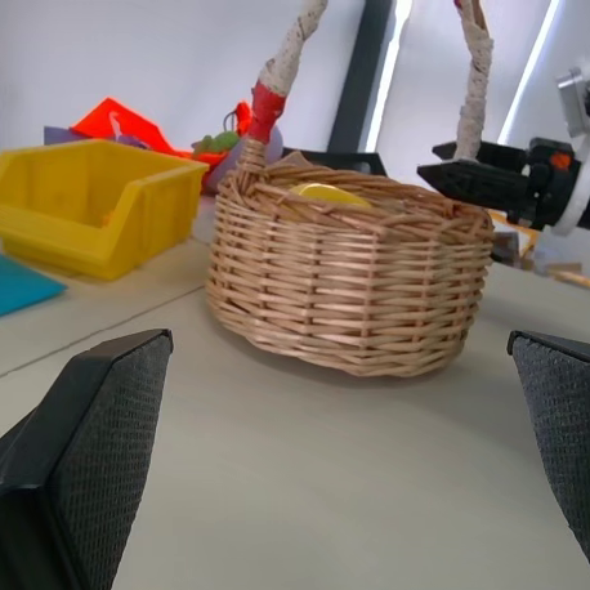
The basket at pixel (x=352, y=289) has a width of 178 millimetres.
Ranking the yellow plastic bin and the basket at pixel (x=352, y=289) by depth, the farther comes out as the yellow plastic bin.
